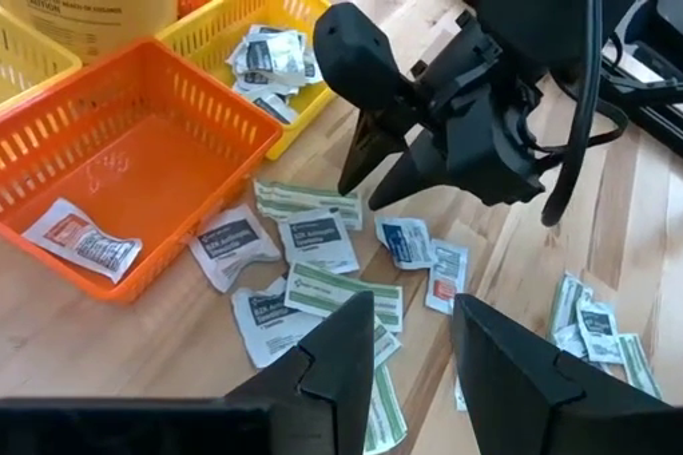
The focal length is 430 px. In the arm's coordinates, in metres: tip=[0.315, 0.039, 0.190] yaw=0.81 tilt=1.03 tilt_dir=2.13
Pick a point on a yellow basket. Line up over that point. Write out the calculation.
Yellow basket: pixel (206, 34)
Spot straight below the gripper: (274, 453)
Offset right in the image ≈ -0.106 m
Offset up in the image ≈ 0.276 m
Image right, in the arm's axes = (cos(yaw), sin(yaw)) = (cos(0.81), sin(0.81)) = (0.689, 0.724)
Image up, in the arm's axes = (-sin(yaw), cos(yaw)) = (-0.724, 0.689)
Move = offset right × image right + offset up × image up = -0.106 × (0.689, 0.724) + 0.276 × (-0.724, 0.689) = (-0.273, 0.113) m
Target = tip + move = (0.315, 0.039) + (-0.273, 0.113) = (0.042, 0.152) m
Length of the move = √((-0.273)² + 0.113²) = 0.295 m
Already lined up (within 0.02 m)? 0.295 ≥ 0.02, so no
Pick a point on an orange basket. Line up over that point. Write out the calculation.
Orange basket: pixel (138, 141)
Spot straight below the gripper: (274, 453)
Offset right in the image ≈ -0.129 m
Offset up in the image ≈ 0.191 m
Image right, in the arm's axes = (cos(yaw), sin(yaw)) = (cos(0.81), sin(0.81)) = (0.689, 0.724)
Image up, in the arm's axes = (-sin(yaw), cos(yaw)) = (-0.724, 0.689)
Move = offset right × image right + offset up × image up = -0.129 × (0.689, 0.724) + 0.191 × (-0.724, 0.689) = (-0.227, 0.038) m
Target = tip + move = (0.315, 0.039) + (-0.227, 0.038) = (0.088, 0.077) m
Length of the move = √((-0.227)² + 0.038²) = 0.230 m
Already lined up (within 0.02 m)? 0.230 ≥ 0.02, so no
